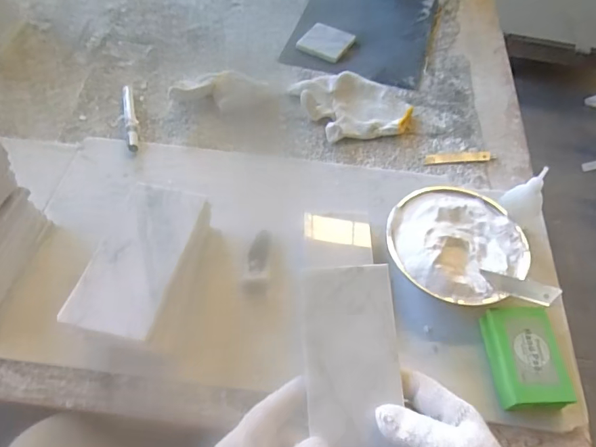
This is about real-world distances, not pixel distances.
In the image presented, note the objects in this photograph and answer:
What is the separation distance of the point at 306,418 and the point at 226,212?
26.8 cm

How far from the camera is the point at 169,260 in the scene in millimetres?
406

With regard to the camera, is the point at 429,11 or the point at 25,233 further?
the point at 429,11

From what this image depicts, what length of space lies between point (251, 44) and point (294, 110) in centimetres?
17.7

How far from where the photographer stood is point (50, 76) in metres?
0.708

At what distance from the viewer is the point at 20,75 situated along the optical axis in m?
0.713

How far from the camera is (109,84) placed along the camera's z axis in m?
0.690

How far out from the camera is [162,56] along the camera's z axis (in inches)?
28.90

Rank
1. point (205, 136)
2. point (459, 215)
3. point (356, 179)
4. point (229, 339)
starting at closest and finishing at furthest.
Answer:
point (229, 339) < point (459, 215) < point (356, 179) < point (205, 136)

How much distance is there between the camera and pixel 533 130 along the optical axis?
199.9cm

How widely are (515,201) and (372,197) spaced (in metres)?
0.163

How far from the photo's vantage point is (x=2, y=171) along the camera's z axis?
1.461 feet

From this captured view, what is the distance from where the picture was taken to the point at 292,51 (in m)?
0.739

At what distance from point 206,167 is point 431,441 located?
16.33 inches

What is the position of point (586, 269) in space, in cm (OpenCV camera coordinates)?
(110.2, 17.6, 169.9)

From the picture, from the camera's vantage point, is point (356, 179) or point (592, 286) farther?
point (592, 286)

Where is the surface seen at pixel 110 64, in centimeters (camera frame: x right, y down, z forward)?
(-29.8, -25.3, 71.7)

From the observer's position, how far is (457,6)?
2.738ft

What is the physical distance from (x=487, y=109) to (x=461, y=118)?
5.3 cm

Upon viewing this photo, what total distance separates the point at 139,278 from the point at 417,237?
281 mm

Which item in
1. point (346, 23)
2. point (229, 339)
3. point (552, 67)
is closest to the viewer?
point (229, 339)

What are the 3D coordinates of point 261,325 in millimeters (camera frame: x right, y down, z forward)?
(-39, 107, 469)

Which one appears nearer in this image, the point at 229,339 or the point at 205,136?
the point at 229,339
